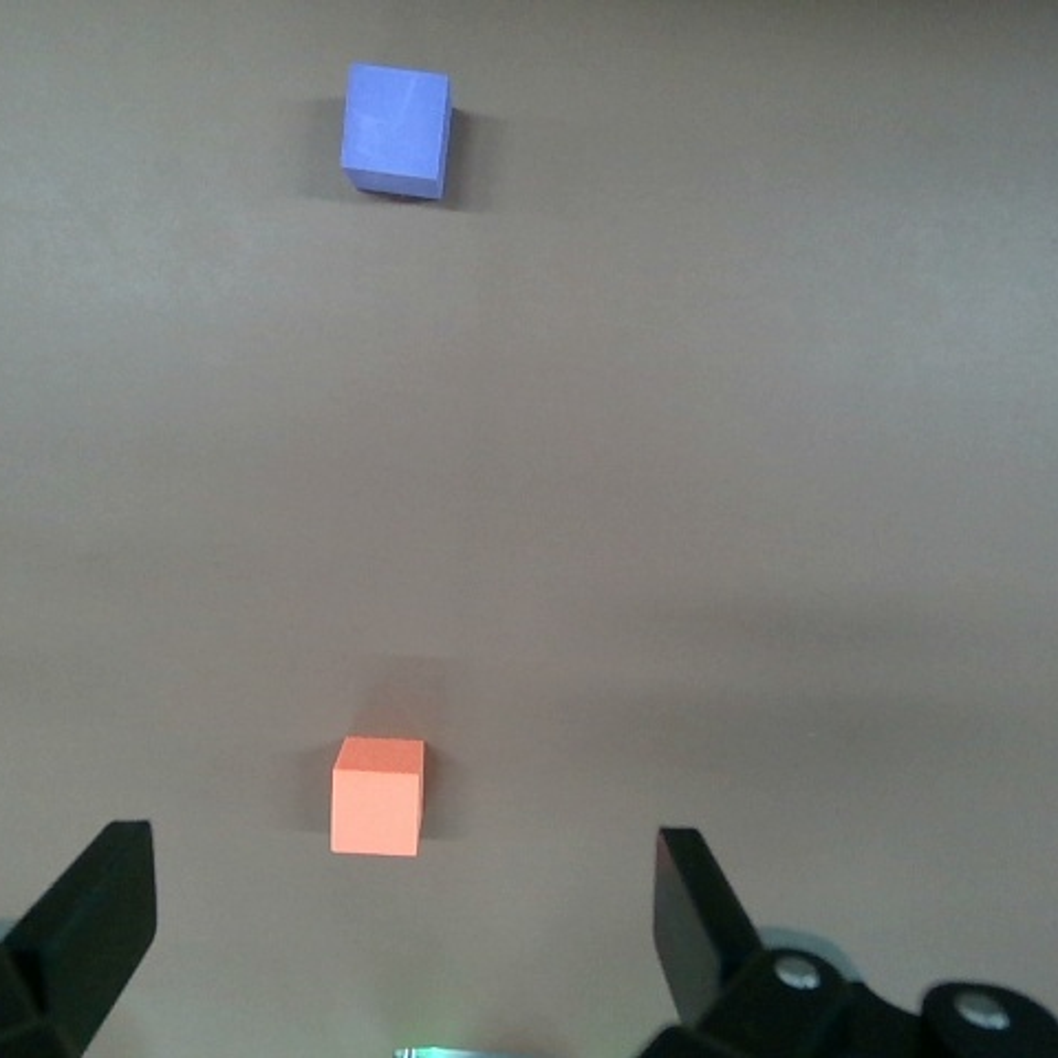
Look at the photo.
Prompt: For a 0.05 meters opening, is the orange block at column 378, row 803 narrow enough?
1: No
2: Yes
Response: 1

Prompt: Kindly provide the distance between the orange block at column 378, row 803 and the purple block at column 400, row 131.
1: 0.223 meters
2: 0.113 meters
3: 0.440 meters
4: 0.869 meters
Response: 3

